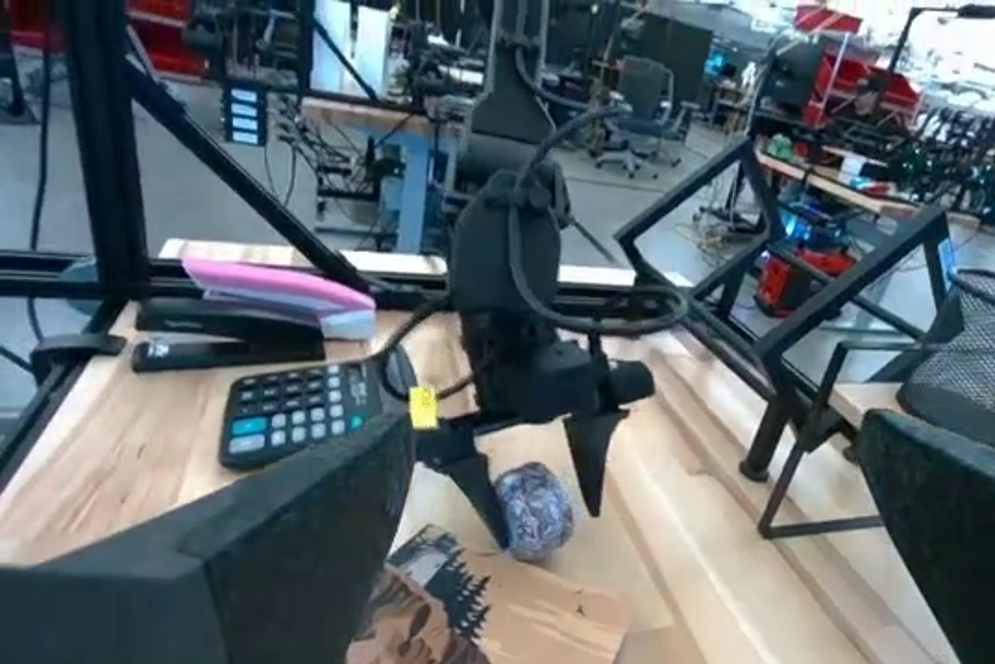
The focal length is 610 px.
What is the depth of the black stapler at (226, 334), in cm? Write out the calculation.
Actual span ≈ 6.1 cm
Opposite edges: (224, 300), (228, 365)
Span in the image = √((228 − 224)² + (365 − 300)²) = 65 px
Distance from the camera = focal length × actual span ÷ span in the image = 610 × 6.1 ÷ 65 = 57.2 cm
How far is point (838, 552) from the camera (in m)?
0.500
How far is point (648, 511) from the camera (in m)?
0.498
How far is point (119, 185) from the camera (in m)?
0.561
